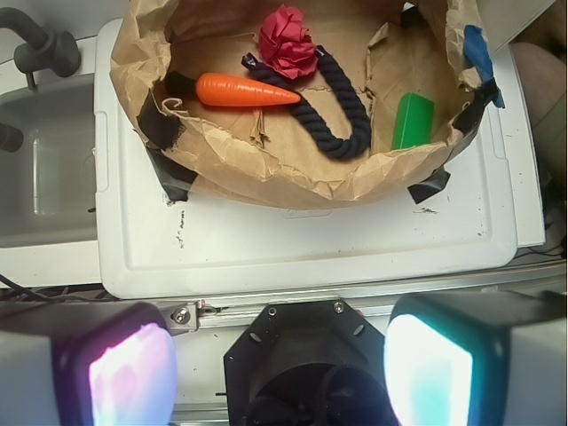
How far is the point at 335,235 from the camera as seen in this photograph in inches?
11.13

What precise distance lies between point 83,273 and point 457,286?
1.255 feet

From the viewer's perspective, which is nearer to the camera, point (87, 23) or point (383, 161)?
point (383, 161)

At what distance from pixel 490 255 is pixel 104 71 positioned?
0.444 m

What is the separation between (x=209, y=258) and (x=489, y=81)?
25.7cm

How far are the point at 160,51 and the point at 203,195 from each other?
0.424 feet

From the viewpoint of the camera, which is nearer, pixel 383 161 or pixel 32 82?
pixel 383 161

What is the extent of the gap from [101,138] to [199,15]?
0.158 meters

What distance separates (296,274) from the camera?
28.1cm

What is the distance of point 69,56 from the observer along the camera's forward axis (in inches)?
11.95

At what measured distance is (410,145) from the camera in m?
0.266

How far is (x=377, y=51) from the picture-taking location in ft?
0.939

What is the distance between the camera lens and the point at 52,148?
1.116 feet

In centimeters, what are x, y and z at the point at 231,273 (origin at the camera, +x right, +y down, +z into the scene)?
(-3.7, 5.4, 28.1)

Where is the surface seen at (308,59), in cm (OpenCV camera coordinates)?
(3.7, -15.1, 27.4)

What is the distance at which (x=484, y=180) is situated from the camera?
0.287 m

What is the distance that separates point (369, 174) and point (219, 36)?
0.747 ft

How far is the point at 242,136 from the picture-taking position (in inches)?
11.30

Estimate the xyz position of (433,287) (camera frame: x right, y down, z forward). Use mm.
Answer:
(162, 69, 282)

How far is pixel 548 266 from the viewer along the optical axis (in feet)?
0.947

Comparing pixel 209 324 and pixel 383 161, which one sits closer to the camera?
pixel 383 161
